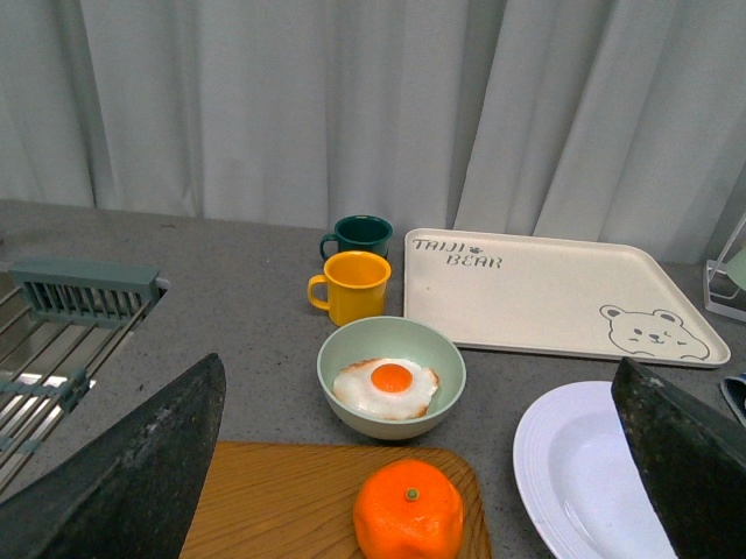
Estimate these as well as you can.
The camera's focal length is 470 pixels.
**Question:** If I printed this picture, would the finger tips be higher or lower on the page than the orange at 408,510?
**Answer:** higher

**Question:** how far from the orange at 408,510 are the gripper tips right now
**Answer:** 22.8 centimetres

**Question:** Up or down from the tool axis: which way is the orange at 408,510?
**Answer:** down

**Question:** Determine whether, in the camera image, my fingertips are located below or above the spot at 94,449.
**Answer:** above

